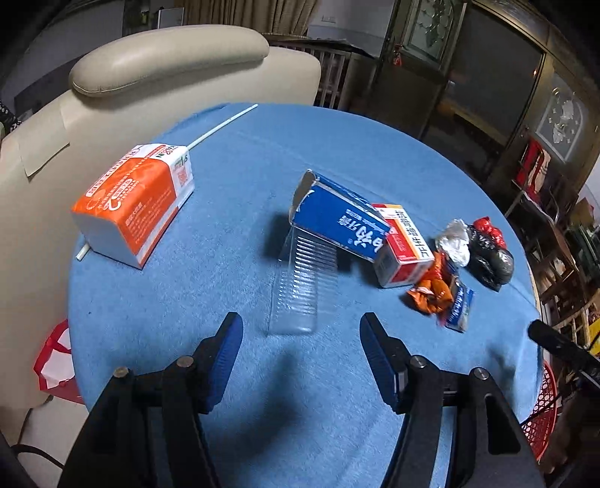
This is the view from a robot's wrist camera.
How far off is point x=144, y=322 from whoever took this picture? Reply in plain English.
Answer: Looking through the camera, point x=144, y=322 is about 171 mm away.
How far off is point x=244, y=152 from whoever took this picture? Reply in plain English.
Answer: Looking through the camera, point x=244, y=152 is about 363 mm away.
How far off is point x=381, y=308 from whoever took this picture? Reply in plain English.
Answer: Looking through the camera, point x=381, y=308 is about 220 mm away.
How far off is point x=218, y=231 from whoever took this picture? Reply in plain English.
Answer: Looking through the camera, point x=218, y=231 is about 248 mm away.
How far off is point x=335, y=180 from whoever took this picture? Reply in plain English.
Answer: Looking through the camera, point x=335, y=180 is about 343 mm away.
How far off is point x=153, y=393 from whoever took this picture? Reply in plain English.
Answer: Looking through the camera, point x=153, y=393 is about 59 mm away.
